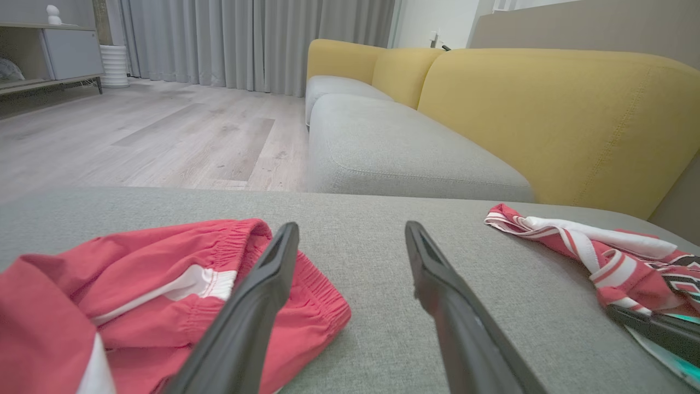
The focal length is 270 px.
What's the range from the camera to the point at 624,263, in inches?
Around 8.9 in.
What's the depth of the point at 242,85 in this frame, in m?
That's 3.167 m.
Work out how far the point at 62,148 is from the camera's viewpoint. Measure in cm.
Around 117.5 cm.
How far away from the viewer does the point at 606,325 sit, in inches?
8.4 in or so.
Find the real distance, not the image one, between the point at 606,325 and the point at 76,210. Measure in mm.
It comes to 521 mm.
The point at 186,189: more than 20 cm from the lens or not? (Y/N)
Y.
